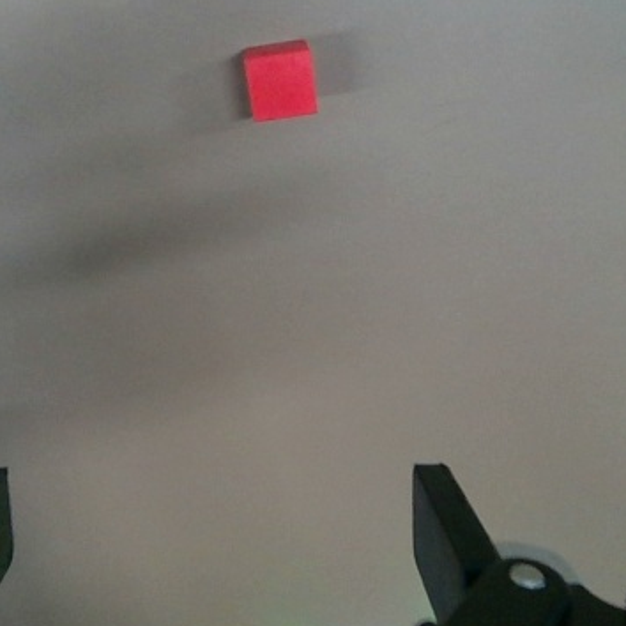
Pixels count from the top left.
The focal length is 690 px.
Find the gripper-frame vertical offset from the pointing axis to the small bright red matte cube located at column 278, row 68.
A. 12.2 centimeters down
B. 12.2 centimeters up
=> B. 12.2 centimeters up
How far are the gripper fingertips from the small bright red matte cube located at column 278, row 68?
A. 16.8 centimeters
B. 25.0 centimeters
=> B. 25.0 centimeters
